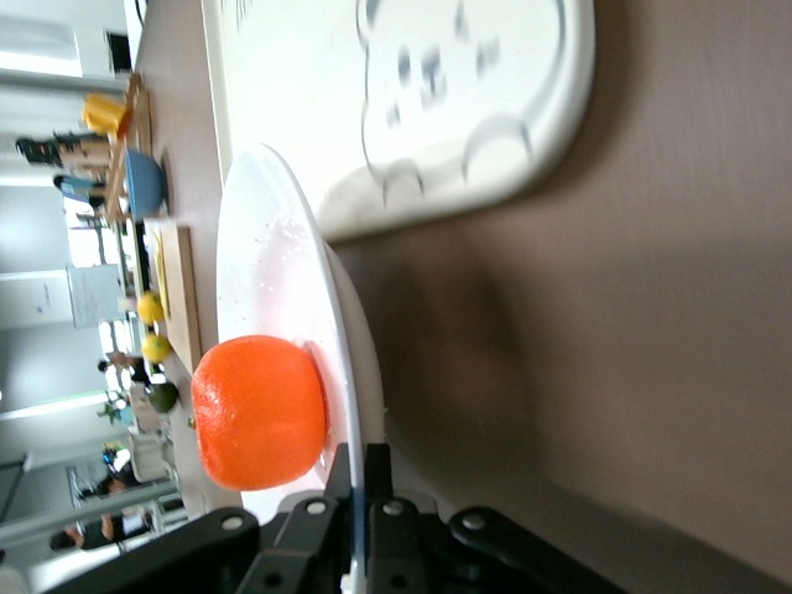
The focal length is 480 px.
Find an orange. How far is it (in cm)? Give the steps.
Pixel: (256, 384)
Edges: (249, 337), (270, 486)
Apparent size = sqrt((270 - 249)^2 + (486 - 337)^2) = 150 px
True size ≈ 6.7 cm
Depth = focal length * true size / apparent size = 480 * 6.7 / 150 = 21.4 cm
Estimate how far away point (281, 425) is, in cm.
20.5
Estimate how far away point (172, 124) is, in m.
0.739
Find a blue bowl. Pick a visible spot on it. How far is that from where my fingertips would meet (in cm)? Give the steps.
Where the fingertips would meet: at (367, 473), depth ≈ 16.4 cm
Blue bowl: at (144, 173), depth ≈ 88.7 cm
Ahead = object depth - fingertip depth = 88.7 - 16.4 = 72.3 cm
Right of the fingertips ≈ -46.5 cm
Down from the fingertips ≈ -29.3 cm
Distance = sqrt(ahead^2 + right^2 + down^2) = sqrt(72.3^2 + (-46.5)^2 + (-29.3)^2) = 90.8 cm
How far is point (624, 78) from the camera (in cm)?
11.5
